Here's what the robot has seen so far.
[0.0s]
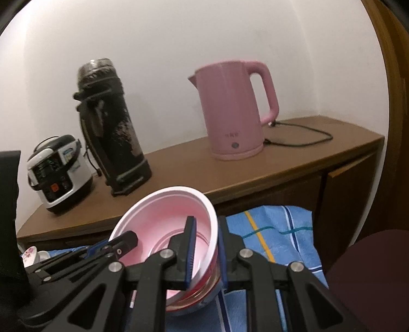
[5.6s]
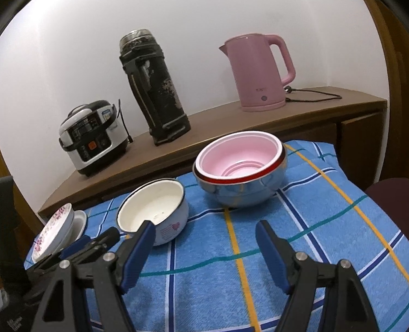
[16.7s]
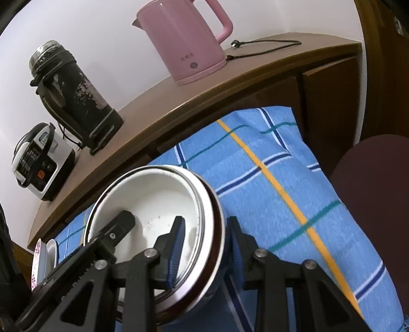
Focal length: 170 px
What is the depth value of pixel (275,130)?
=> 23.4 centimeters
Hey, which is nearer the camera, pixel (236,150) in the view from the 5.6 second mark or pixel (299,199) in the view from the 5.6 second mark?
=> pixel (299,199) in the view from the 5.6 second mark
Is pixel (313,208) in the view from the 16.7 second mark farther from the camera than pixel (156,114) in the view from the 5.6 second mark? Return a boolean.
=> false
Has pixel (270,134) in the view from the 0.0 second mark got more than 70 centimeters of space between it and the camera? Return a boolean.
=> false
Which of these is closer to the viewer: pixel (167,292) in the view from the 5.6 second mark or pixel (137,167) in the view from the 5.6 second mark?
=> pixel (167,292) in the view from the 5.6 second mark
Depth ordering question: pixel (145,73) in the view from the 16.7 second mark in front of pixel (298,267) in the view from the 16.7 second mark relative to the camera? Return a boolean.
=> false
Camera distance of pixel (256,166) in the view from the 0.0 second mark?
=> 34.0 centimeters
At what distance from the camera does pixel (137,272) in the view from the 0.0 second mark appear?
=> 6.3 centimeters
